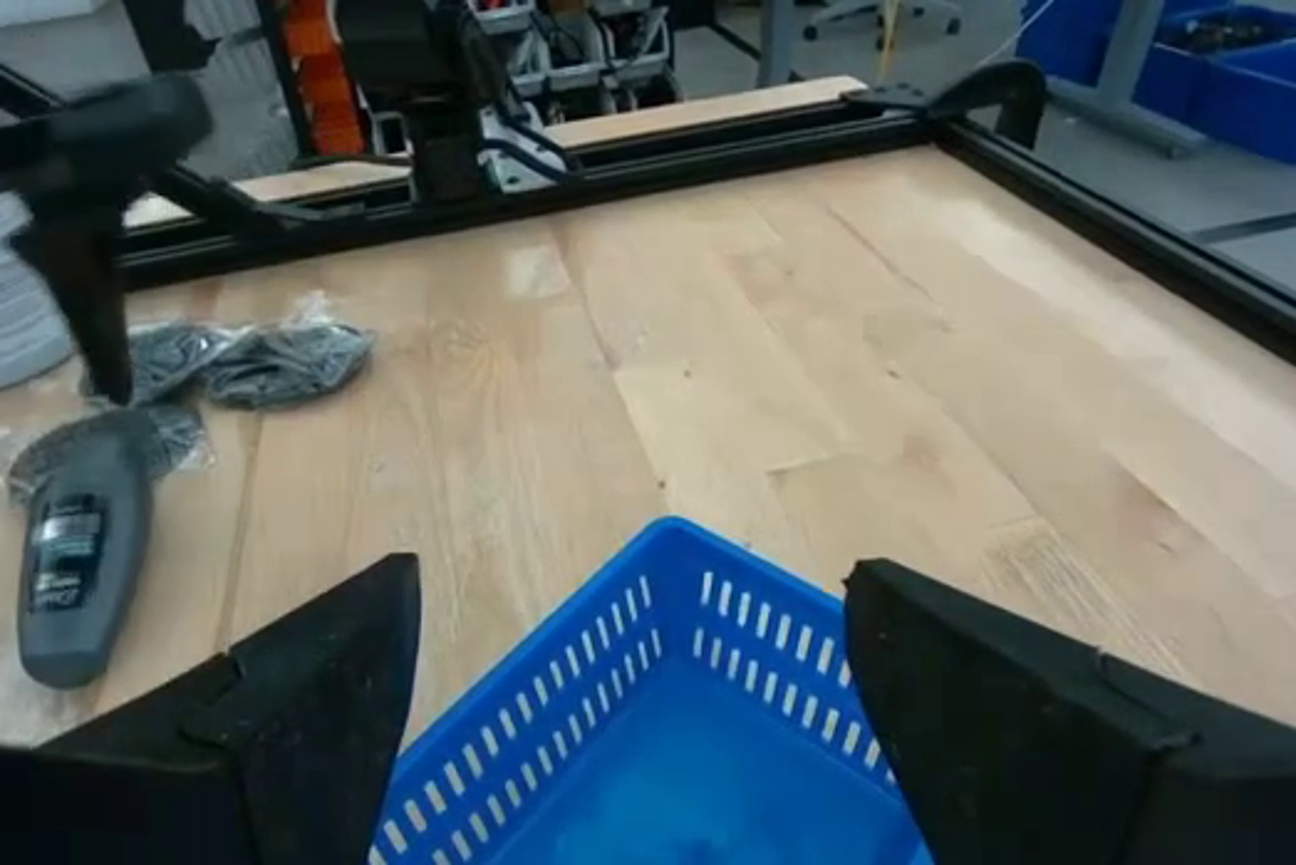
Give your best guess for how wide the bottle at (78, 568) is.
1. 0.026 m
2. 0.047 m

2. 0.047 m

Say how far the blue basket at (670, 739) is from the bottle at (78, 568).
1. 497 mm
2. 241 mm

2. 241 mm

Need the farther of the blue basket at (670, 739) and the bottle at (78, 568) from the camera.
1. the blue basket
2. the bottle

2. the bottle

